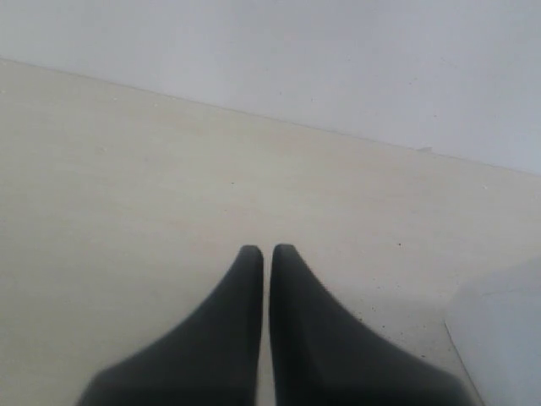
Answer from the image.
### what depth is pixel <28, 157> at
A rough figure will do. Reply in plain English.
Estimated at 0.46 meters.

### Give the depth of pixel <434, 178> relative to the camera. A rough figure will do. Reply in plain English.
It's roughly 0.65 meters from the lens.

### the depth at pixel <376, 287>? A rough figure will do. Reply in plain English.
Approximately 0.41 meters.

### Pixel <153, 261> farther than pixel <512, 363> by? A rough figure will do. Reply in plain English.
Estimated 0.07 meters.

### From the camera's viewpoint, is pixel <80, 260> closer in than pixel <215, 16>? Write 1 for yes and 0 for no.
1

